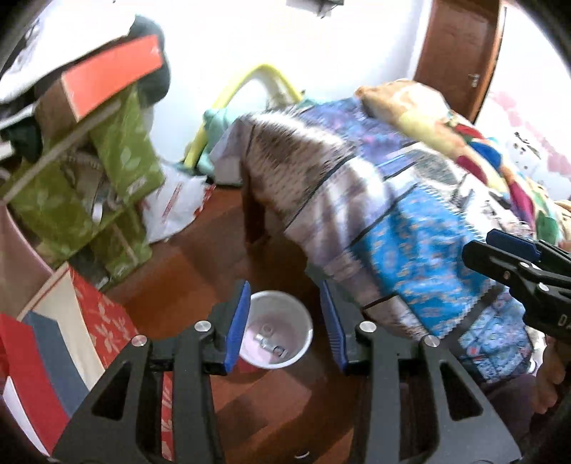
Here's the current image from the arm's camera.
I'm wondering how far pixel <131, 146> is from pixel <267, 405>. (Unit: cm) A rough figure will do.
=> 76 cm
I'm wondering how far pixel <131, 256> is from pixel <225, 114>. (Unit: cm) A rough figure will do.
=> 67 cm
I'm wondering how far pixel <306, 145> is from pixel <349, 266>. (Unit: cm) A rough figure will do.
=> 23 cm
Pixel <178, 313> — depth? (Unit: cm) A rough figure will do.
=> 62 cm
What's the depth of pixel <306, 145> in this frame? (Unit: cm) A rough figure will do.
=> 37 cm
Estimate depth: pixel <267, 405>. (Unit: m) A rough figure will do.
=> 0.48 m
